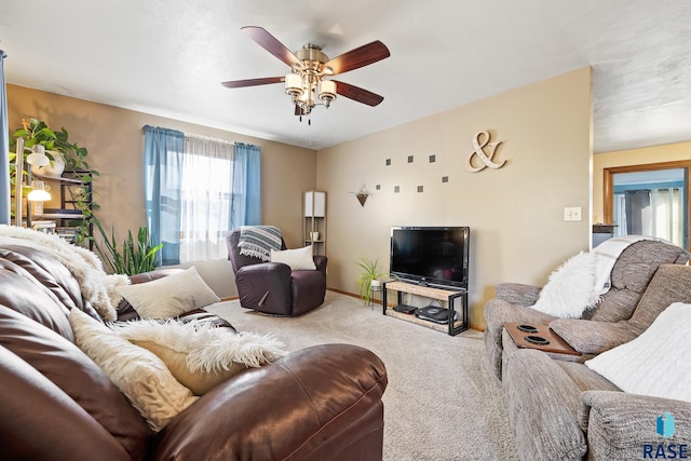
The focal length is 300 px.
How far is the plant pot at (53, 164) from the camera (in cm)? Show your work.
Endpoints: (37, 170), (64, 170)
Physical size ≈ 24.9 cm
Size in pixels = 64 − 37 = 27 px
Depth = focal length × physical size ÷ size in pixels = 300 × 24.9 ÷ 27 = 276.7 cm
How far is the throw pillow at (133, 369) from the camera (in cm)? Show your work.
Endpoints: (71, 309), (177, 415)
Physical size ≈ 35.7 cm
Size in pixels = √((177 − 71)² + (415 − 309)²) = 150 px
Depth = focal length × physical size ÷ size in pixels = 300 × 35.7 ÷ 150 = 71.4 cm
